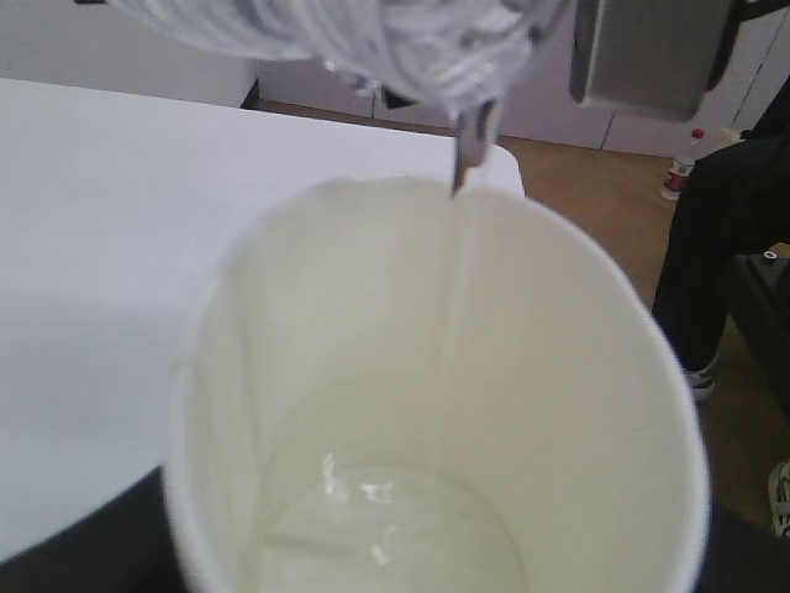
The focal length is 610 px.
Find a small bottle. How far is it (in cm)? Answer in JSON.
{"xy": [668, 192], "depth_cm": 201.3}
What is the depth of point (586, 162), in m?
2.13
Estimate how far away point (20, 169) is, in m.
0.39
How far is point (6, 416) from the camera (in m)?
0.25
